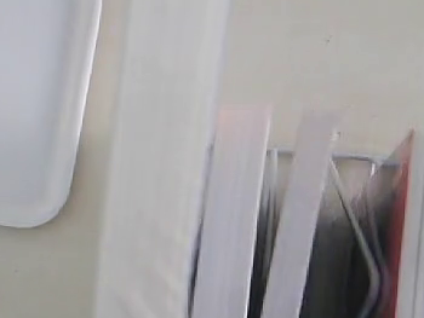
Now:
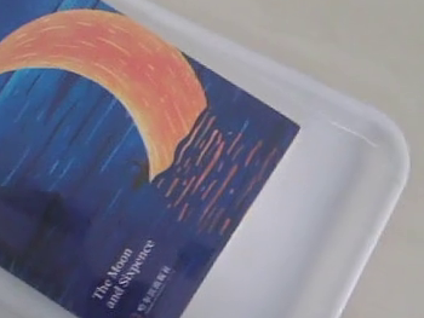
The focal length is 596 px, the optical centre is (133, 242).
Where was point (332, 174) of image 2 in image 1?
[62, 18]
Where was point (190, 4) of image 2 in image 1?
out of view
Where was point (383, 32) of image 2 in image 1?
out of view
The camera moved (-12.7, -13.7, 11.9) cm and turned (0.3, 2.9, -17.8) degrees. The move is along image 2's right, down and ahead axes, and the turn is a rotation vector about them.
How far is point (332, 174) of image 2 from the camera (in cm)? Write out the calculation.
Same point in image 1: (62, 18)
Lens distortion: small
Without the rotation = (62, 18) rotated by (-0.3, -2.9, 17.8) degrees = (104, 5)
Shift in x = 104 - 332 = -228 px
Pixels from centre = 104 - 133 = -29 px
Depth = (focal length * move right - pixels from centre * move ahead) / shift = (596 * (-12.7) - (-29) * 11.9) / (-228) = (-7569.2 - (-345.1)) / (-228) = -7224.1 / (-228) = 31.7 cm
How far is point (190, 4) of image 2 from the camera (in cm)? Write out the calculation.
Same point in image 1: out of view, so can't triangulate
Depth by eye: about 33.3 cm
